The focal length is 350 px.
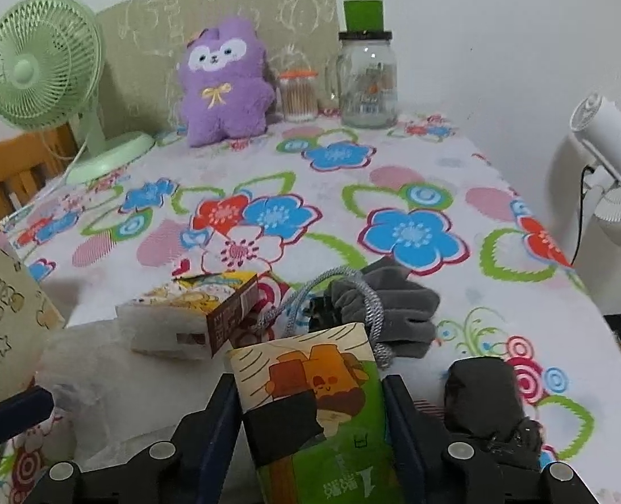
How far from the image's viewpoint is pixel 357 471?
86 mm

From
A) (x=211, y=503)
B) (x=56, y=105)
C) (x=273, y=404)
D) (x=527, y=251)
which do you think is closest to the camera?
(x=211, y=503)

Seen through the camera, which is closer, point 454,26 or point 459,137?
point 459,137

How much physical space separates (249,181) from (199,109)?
19.4 centimetres

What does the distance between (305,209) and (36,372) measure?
24.9cm

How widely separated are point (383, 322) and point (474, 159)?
30.4cm

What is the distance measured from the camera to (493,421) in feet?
0.353

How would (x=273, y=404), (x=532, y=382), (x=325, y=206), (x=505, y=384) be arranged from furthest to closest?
1. (x=325, y=206)
2. (x=532, y=382)
3. (x=505, y=384)
4. (x=273, y=404)

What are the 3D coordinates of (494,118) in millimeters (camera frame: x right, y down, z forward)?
(345, -263, 567)

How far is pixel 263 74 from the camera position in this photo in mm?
529

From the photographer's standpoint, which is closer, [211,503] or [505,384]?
[211,503]

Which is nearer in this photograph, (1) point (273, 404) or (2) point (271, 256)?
(1) point (273, 404)

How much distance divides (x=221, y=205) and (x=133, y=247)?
0.091 meters

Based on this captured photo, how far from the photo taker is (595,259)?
29.50 inches

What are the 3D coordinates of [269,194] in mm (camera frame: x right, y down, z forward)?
(-38, -55, 327)

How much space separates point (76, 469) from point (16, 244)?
1.463 ft

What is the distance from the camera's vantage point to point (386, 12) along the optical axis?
474 millimetres

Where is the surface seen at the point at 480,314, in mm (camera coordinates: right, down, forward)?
(101, 34, 187)

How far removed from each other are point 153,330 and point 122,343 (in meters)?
0.019

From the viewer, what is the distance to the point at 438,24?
477 mm

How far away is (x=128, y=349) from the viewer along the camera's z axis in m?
0.137

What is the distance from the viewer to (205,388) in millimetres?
125

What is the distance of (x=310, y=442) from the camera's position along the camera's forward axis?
0.299ft
